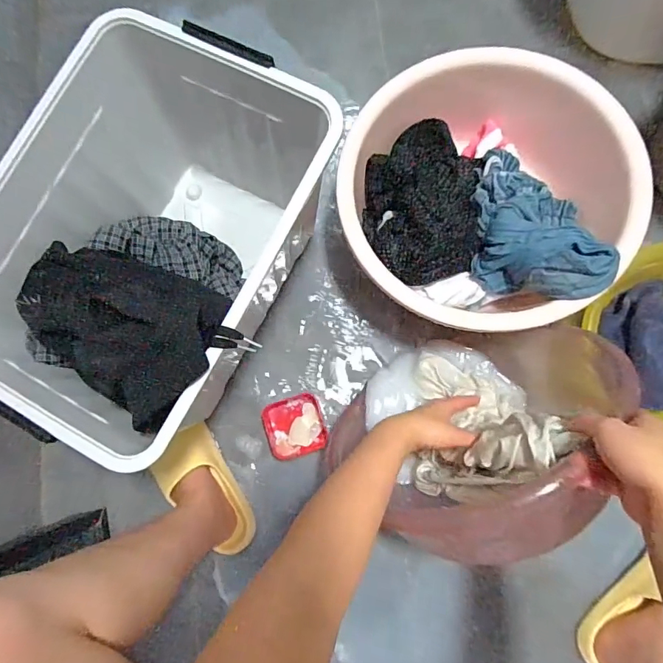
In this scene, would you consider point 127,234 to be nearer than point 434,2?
Yes

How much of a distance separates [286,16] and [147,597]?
935mm

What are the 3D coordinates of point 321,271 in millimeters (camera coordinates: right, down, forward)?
(-19, -100, 741)

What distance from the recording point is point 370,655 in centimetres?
65.1

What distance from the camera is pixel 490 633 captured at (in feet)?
2.161

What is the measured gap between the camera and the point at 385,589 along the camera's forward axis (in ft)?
2.206

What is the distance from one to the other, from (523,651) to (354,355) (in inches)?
19.25

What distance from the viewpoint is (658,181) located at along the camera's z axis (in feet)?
2.613

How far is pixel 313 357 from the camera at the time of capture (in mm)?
726

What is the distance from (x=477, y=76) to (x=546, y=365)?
516mm

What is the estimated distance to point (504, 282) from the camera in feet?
2.160

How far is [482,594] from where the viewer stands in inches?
26.39

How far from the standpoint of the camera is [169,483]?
2.047 feet

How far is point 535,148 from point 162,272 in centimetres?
71.0

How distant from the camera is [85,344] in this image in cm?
53.9

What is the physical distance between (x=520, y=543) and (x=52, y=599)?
44.1 centimetres

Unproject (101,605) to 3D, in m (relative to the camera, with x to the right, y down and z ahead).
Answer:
(-0.175, 0.209, 0.318)

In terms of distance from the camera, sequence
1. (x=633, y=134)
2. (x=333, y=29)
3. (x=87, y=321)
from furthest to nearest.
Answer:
(x=333, y=29) → (x=633, y=134) → (x=87, y=321)

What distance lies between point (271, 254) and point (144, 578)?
1.066 feet

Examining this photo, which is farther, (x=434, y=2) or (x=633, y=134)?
(x=434, y=2)

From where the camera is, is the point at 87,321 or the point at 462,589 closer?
the point at 87,321

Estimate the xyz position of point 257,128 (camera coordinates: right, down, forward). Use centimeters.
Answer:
(-9.9, -26.6, 57.7)

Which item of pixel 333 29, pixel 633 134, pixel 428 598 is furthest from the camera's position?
pixel 333 29
